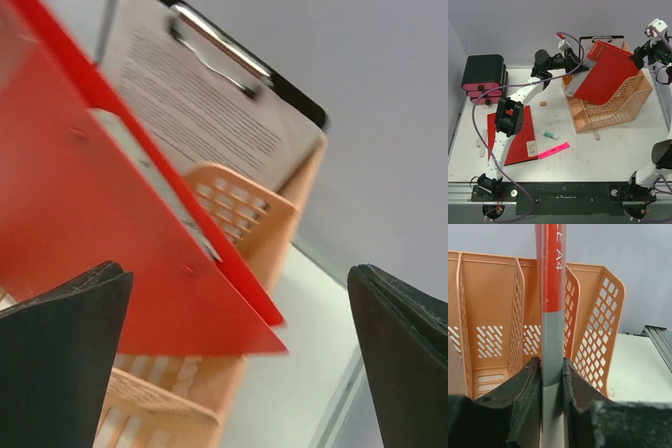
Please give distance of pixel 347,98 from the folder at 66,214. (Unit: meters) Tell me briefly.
approx 0.325 meters
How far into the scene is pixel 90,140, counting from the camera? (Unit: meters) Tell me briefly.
Somewhere near 0.199 meters.
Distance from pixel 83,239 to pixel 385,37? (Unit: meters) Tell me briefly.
Roughly 0.323 meters in a straight line.
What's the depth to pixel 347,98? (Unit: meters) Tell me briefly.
Maybe 0.439 meters.
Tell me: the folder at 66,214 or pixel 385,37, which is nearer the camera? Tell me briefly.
That would be the folder at 66,214.
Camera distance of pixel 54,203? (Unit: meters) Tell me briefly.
Looks like 0.252 meters.
